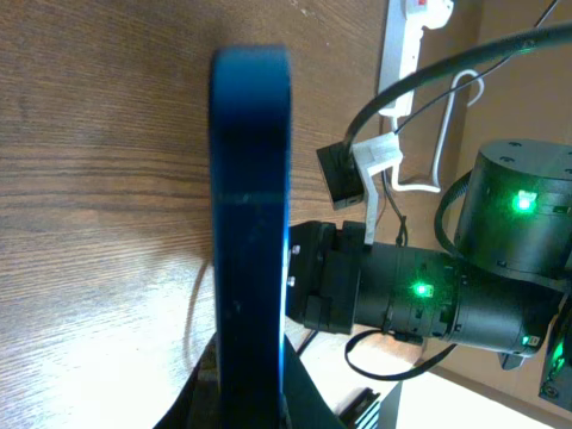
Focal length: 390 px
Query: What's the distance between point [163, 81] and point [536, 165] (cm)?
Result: 20.9 cm
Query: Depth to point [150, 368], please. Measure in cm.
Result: 25.6 cm
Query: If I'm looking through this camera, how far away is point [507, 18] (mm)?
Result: 805 mm
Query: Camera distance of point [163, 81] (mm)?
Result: 229 mm
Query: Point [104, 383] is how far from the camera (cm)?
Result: 22.7 cm
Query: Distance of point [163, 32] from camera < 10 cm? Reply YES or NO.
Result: NO
